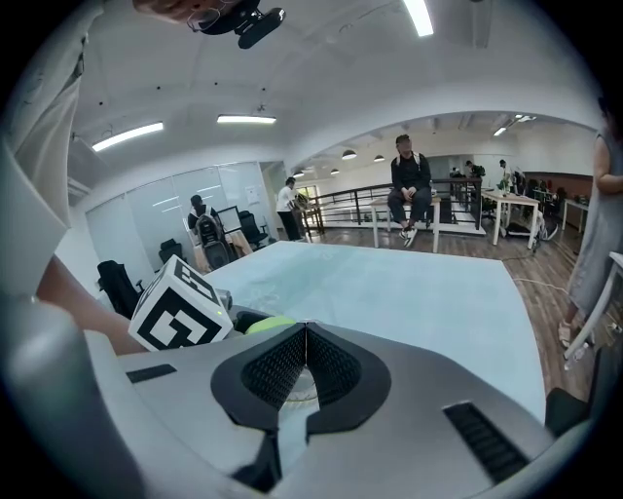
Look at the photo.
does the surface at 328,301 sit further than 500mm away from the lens no
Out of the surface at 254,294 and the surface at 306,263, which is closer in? the surface at 254,294
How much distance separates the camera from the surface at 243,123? 2763mm
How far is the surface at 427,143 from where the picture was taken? 2926mm
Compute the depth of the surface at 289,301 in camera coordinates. 400mm
